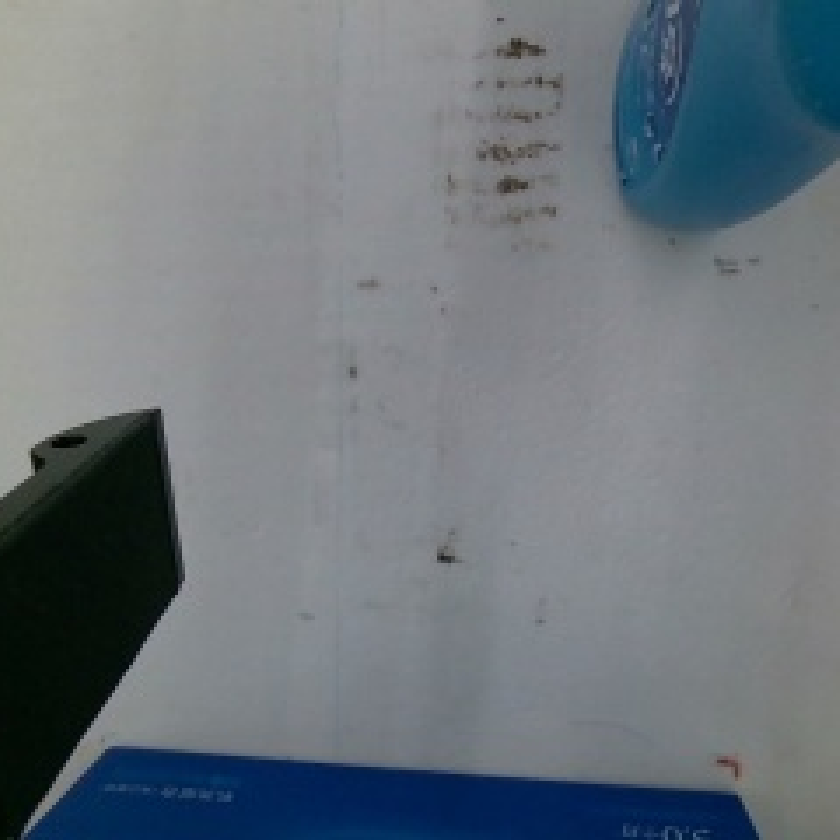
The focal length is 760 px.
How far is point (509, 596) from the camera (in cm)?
28.4
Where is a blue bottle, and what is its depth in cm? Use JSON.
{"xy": [761, 78], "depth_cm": 13.2}
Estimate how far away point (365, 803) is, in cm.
27.2
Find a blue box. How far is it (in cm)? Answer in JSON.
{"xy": [152, 796], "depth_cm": 26.7}
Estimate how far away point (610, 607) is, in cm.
28.3
